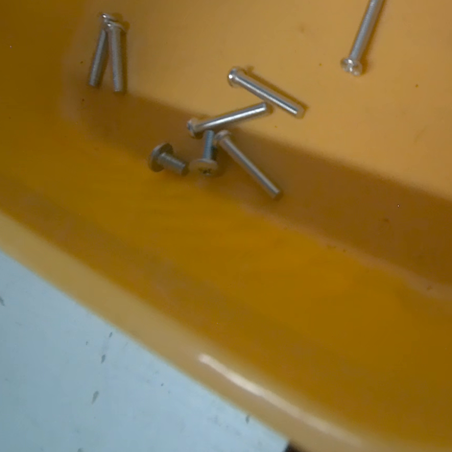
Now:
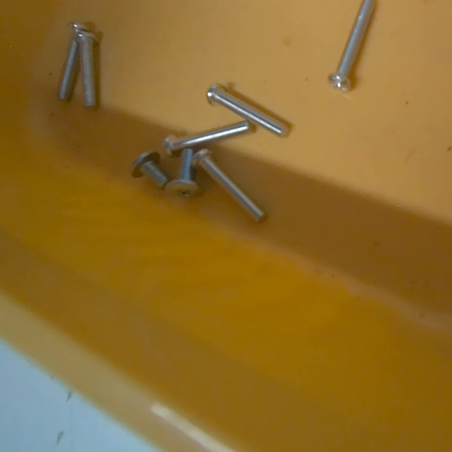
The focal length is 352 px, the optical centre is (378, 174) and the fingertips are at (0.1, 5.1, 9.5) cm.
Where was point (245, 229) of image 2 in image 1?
[262, 206]
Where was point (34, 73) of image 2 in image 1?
[66, 62]
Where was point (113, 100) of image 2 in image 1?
[138, 87]
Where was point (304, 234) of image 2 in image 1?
[321, 208]
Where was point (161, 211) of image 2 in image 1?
[185, 189]
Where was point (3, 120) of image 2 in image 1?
[41, 107]
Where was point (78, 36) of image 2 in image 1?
[107, 26]
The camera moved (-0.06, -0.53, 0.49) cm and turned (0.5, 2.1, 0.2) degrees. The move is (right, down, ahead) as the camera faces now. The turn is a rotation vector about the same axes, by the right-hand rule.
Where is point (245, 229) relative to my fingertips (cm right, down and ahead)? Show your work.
Match in image 1: (262, 206)
Lens distortion: small
Corrected for the turn = (262, 206) rotated by (-0.5, -2.1, -0.2) degrees = (248, 210)
Shift in y = 210 - 229 = -19 px
Pixels from centre = 210 - 174 = 36 px
Depth = (focal length × move down - pixels from centre × move ahead) / shift = (352 × (-0.53) - 36 × 0.49) / (-19) = (-186.56 - 17.64) / (-19) = -204.2 / (-19) = 10.7 cm
Right of the camera = (x - centre x) × depth / focal length = (245 - 378) × 10.7 / 352 = -4.0 cm
Down from the camera = (y - centre y) × depth / focal length = (229 - 174) × 10.7 / 352 = 1.7 cm
From the fingertips = (right, down, depth) - fingertips = (-4.0, 1.7, 10.7) - (0.1, 5.1, 9.5) = (-4.1, -3.4, 1.2) cm
Would closing now pinch that exact spot? no
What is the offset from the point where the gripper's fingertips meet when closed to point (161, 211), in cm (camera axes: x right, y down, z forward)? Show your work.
Match in image 1: (185, 189)
Lens distortion: small, but non-square pixels can throw off triangulation
Estimated depth ≈ 11.9 cm
Right of the camera = (x - centre x) × depth / focal length = (161 - 378) × 11.9 / 352 = -7.3 cm
Down from the camera = (y - centre y) × depth / focal length = (211 - 174) × 11.9 / 352 = 1.3 cm
From the fingertips = (right, down, depth) - fingertips = (-7.3, 1.3, 11.9) - (0.1, 5.1, 9.5) = (-7.4, -3.8, 2.4) cm
Would closing now pinch that exact spot? no
